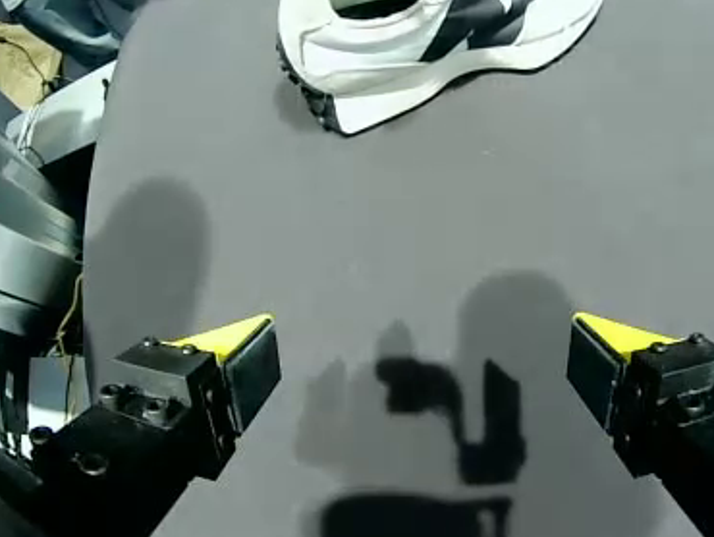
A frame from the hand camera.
How far away does the spot at (576, 412) sit from the point where this was shot? In cm, please. Answer in a sentence.
Answer:
Along the camera's viewing axis, the spot at (576, 412) is 21.8 cm out.
Work out how far the spot at (437, 122) is from the camera's viewpoint. In cm, please. Answer in a sentence.
Answer:
The spot at (437, 122) appears at a camera distance of 28.1 cm.
Based on this photo, what's the distance between the spot at (244, 404) and the spot at (576, 412)? In cm, please. Answer in a sentence.
Answer:
The distance of the spot at (244, 404) from the spot at (576, 412) is about 20.8 cm.
What depth does the camera see the spot at (246, 337) at? In cm, please. Answer in a sentence.
Answer:
The scene depth at the spot at (246, 337) is 10.0 cm.
What's the length of the vector from the spot at (398, 232) to the spot at (620, 234)? In cm, please. Answer in a sentence.
Answer:
distance from the spot at (398, 232) to the spot at (620, 234) is roughly 15.2 cm
Is the spot at (244, 404) further away from the camera than the spot at (620, 234)? (Y/N)
Answer:
N
Estimate how far from the lens the spot at (398, 232) is. In cm, please. Answer in a sentence.
Answer:
The camera sees the spot at (398, 232) at a depth of 26.9 cm.
